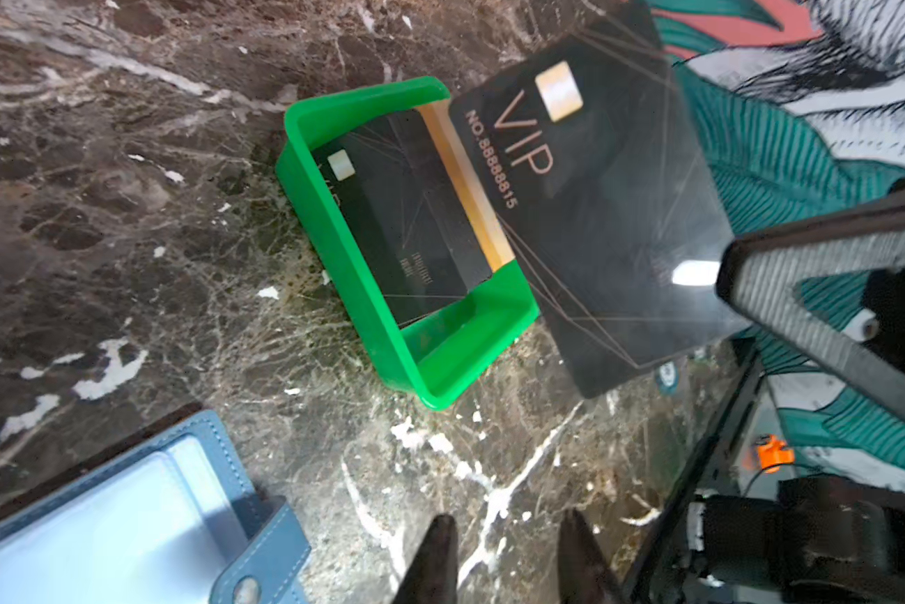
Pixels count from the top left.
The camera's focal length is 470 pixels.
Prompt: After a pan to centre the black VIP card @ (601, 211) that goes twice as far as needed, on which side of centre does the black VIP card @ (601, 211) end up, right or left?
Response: left

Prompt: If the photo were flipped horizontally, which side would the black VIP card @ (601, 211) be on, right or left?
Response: left

